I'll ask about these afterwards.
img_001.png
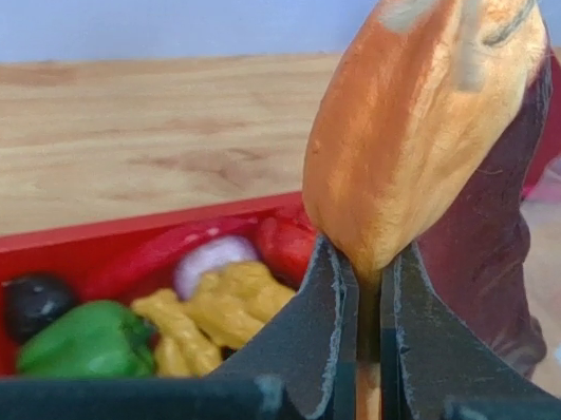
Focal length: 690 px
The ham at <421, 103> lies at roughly 10.9 cm from the camera.
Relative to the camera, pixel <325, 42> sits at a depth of 78.7 cm.
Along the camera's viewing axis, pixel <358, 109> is 11.6 cm out.
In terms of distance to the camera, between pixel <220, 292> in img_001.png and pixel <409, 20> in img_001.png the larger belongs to pixel <220, 292> in img_001.png.
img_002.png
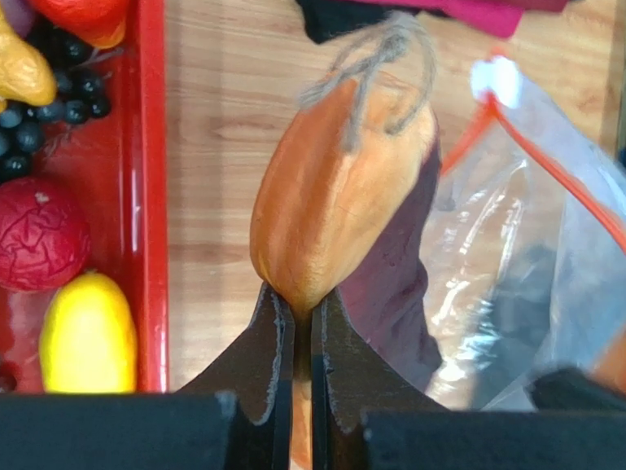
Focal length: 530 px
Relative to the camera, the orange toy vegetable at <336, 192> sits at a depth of 11.2 cm.
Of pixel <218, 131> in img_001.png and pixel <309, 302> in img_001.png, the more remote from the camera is pixel <218, 131> in img_001.png.
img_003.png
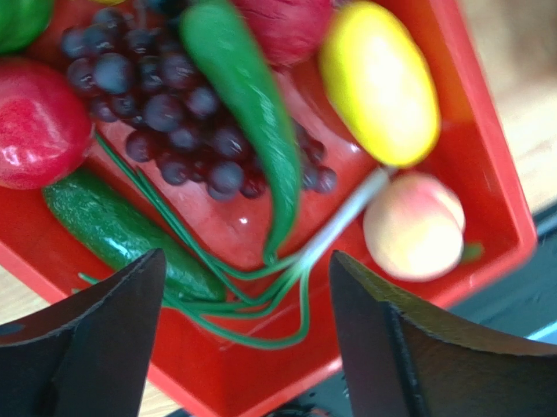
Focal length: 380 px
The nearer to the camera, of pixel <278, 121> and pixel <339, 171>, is pixel <278, 121>.
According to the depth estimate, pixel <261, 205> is 30.7 cm from the camera.
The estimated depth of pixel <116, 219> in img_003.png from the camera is 25.4 cm.
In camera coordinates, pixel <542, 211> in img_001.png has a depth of 73.1 cm.
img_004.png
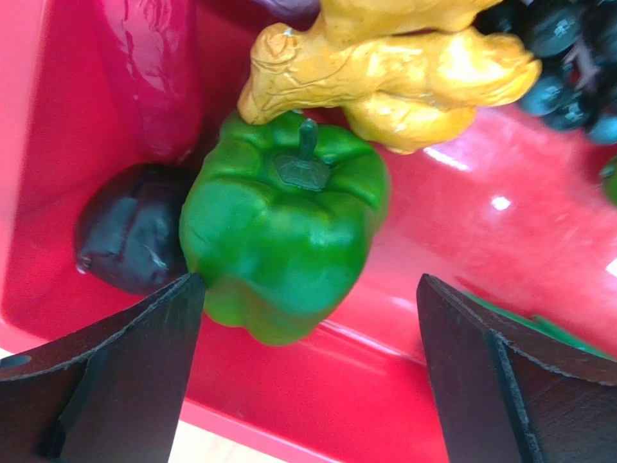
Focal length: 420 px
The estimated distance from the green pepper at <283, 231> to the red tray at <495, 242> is 11.9 cm.
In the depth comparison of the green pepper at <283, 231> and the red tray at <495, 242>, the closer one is the green pepper.
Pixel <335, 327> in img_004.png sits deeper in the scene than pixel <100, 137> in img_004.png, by 7.5 cm.
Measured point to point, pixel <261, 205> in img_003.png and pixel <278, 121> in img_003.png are 11.9 cm apart.
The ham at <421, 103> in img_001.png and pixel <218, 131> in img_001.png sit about 62.1 cm from each other.
